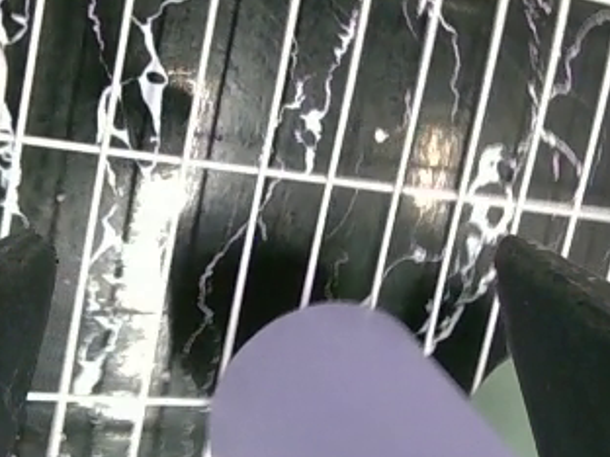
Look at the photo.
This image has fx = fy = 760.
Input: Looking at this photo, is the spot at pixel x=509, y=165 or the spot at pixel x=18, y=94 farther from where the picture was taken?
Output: the spot at pixel x=509, y=165
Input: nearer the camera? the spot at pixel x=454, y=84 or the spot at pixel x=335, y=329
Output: the spot at pixel x=335, y=329
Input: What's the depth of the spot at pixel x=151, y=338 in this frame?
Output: 309 mm
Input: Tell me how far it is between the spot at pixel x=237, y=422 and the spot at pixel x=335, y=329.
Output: 45 mm
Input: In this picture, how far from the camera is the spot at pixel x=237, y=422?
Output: 255 mm
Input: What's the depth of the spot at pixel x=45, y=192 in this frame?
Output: 281 mm
